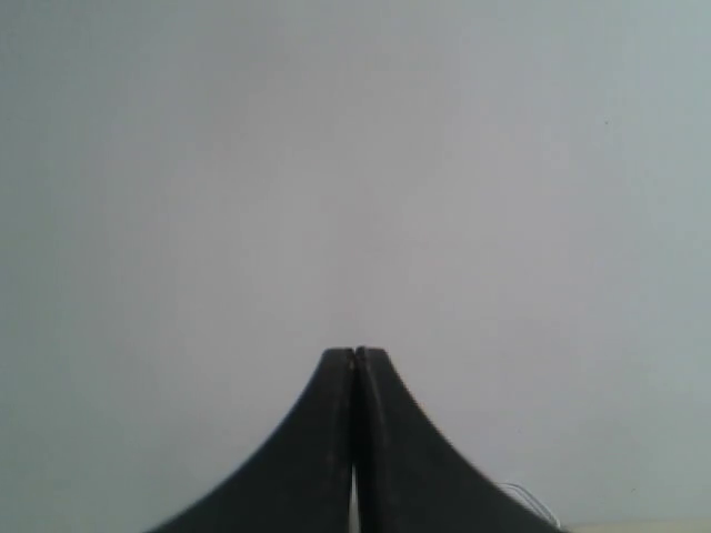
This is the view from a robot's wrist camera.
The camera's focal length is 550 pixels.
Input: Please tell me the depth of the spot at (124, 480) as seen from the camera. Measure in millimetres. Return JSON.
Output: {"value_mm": 645}
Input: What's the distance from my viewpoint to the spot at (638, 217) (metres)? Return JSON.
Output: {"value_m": 0.701}
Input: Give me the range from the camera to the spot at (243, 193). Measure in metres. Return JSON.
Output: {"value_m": 0.651}
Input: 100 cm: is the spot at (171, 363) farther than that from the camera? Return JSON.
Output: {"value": false}
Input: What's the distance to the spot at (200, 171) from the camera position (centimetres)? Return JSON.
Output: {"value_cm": 64.5}
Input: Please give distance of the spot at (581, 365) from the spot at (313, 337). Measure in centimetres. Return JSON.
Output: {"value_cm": 34.5}
